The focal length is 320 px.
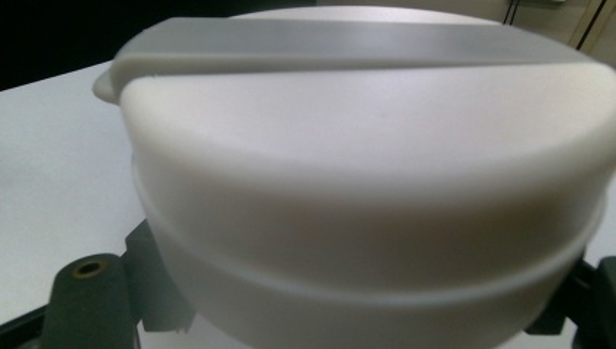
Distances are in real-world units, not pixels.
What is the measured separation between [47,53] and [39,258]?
0.543 metres

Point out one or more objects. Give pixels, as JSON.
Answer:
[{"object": "lid", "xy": [363, 167]}]

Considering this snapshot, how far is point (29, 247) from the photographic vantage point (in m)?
0.161

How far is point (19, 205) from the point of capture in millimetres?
184

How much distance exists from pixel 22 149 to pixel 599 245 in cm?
37.0

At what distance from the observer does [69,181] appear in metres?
0.201

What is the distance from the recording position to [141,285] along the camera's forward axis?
0.070 meters

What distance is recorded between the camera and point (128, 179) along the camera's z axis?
0.203 metres

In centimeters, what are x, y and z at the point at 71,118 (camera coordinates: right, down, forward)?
(-19.5, -4.7, 26.0)

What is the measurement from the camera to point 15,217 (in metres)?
0.177

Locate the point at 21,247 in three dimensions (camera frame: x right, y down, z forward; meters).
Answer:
(-0.148, 0.038, 0.162)

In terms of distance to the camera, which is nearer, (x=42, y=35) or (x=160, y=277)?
(x=160, y=277)

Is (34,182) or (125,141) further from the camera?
(125,141)

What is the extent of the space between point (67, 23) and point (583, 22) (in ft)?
4.528

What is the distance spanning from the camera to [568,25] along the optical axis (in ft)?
3.326

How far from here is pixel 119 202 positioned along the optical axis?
187mm

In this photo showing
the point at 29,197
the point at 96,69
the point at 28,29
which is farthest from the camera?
the point at 28,29

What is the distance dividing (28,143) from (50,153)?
0.027m
